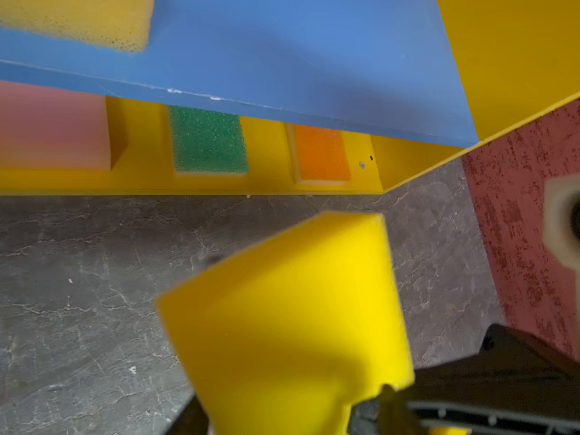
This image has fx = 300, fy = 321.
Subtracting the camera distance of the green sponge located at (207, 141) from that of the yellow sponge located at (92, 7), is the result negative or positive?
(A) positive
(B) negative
B
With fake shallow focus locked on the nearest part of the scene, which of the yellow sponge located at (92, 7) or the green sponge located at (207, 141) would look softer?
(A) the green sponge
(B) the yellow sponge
A
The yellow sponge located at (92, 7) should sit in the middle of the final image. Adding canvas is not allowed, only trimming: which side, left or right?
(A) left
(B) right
B
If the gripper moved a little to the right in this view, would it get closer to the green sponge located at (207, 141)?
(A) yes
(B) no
B
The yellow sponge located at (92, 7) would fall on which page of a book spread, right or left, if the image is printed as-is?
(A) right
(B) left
B
